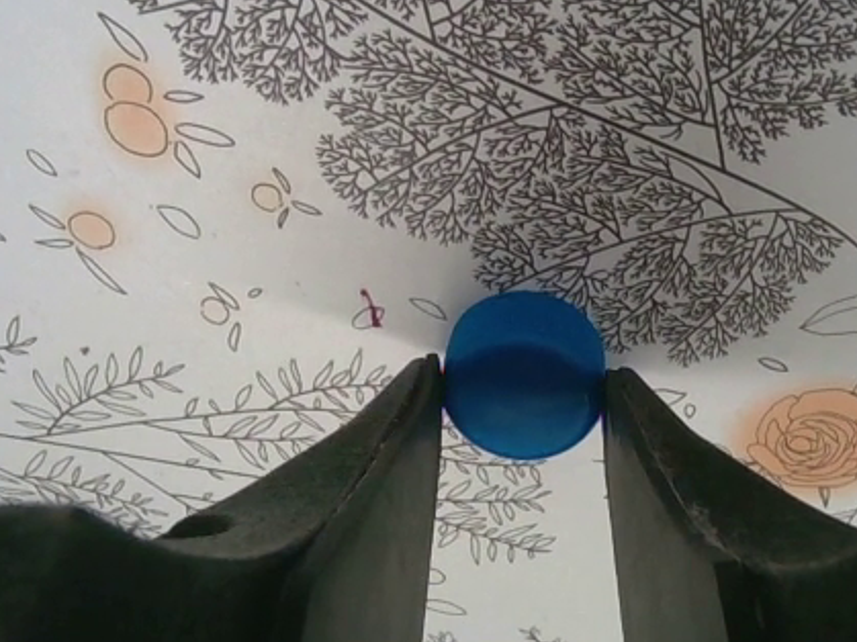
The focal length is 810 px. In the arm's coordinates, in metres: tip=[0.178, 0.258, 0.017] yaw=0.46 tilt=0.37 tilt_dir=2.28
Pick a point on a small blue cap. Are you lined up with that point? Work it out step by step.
Small blue cap: pixel (522, 373)
Going straight down, the gripper lands at: (522, 380)
Offset right in the image: about 0.001 m
Offset up in the image: about 0.009 m
Image right, in the arm's axes = (cos(yaw), sin(yaw)) = (cos(0.46), sin(0.46)) = (0.896, 0.444)
Image up, in the arm's axes = (-sin(yaw), cos(yaw)) = (-0.444, 0.896)
Move = offset right * image right + offset up * image up = 0.001 * (0.896, 0.444) + 0.009 * (-0.444, 0.896) = (-0.003, 0.009) m
New position = tip + move = (0.178, 0.258) + (-0.003, 0.009) = (0.175, 0.267) m
Distance to move = sqrt((-0.003)^2 + 0.009^2) = 0.009 m
Lined up (within 0.02 m)? 0.009 < 0.02, so yes
